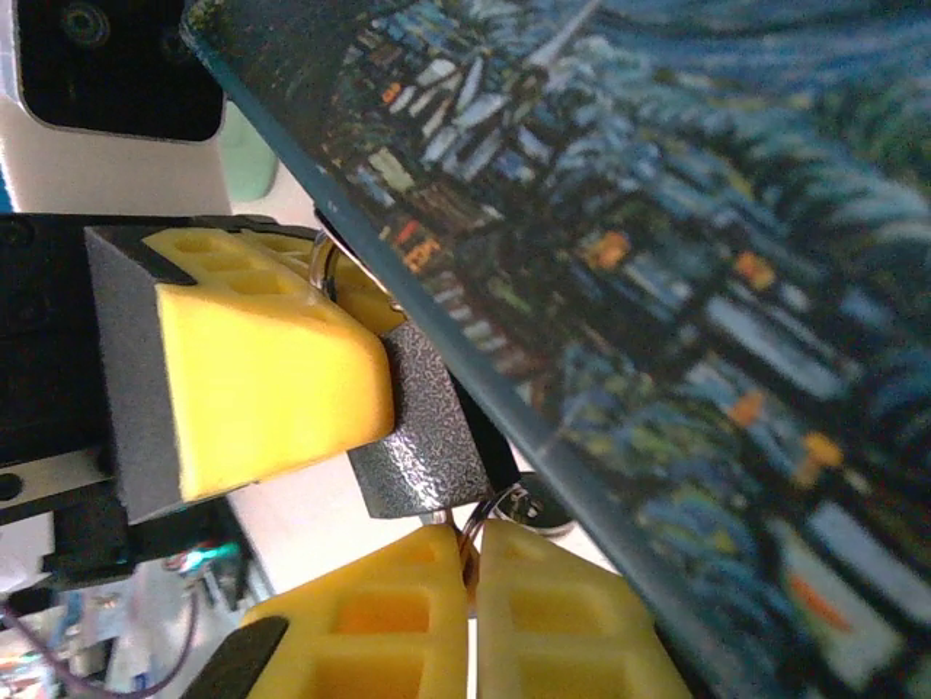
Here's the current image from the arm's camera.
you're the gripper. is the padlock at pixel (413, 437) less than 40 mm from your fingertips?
Yes.
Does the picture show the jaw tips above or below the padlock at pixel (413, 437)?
Below.
